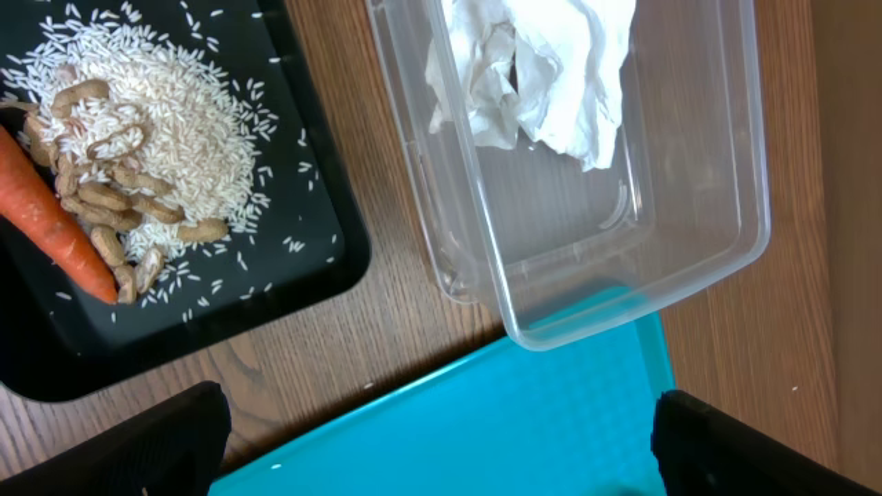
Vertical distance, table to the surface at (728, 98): 9.0 cm
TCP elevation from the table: 21.0 cm
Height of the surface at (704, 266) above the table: 9.9 cm
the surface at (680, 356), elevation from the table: 0.0 cm
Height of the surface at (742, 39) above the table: 10.1 cm
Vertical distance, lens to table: 29.6 cm
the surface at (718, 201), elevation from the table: 8.0 cm
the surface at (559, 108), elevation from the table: 6.4 cm
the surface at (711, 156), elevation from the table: 7.6 cm
